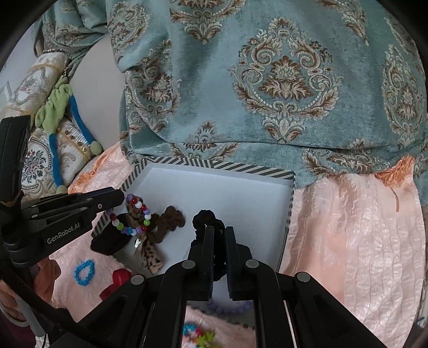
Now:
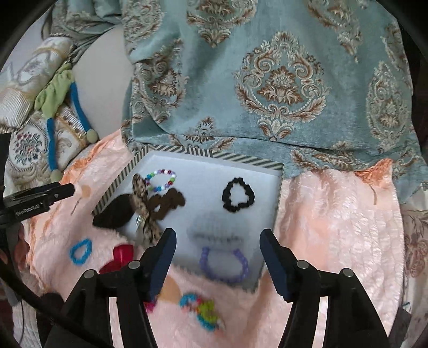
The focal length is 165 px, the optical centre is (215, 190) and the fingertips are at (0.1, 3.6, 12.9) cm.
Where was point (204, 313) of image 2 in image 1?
[202, 345]
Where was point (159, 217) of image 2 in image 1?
[156, 240]
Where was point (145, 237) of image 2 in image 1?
[143, 263]
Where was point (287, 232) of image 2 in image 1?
[300, 255]
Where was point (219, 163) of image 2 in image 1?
[222, 174]
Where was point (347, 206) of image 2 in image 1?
[368, 218]
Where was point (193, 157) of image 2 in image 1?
[193, 169]
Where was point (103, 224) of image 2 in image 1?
[101, 247]
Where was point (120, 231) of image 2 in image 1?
[117, 256]
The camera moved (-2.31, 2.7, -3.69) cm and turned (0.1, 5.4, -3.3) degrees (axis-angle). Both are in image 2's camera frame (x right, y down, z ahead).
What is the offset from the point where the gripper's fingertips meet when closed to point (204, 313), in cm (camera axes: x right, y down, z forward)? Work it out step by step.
Same point in image 1: (202, 345)
Lens distortion: too large to triangulate
Depth ≈ 16.1 cm
Right of the camera ≈ -1.4 cm
Down from the camera ≈ 15.2 cm
From the fingertips = (right, down, depth) - fingertips = (-1.4, 15.2, 16.1) - (0.1, 3.6, 12.9) = (-1.5, 11.6, 3.2) cm
Would the fingertips close on that exact spot? no
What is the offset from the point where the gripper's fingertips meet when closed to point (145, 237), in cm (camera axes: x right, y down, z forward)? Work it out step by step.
Same point in image 1: (143, 263)
Lens distortion: too large to triangulate
Depth ≈ 24.5 cm
Right of the camera ≈ -11.4 cm
Down from the camera ≈ 7.8 cm
From the fingertips = (right, down, depth) - fingertips = (-11.4, 7.8, 24.5) - (0.1, 3.6, 12.9) = (-11.5, 4.2, 11.6) cm
Would the fingertips close on that exact spot? no
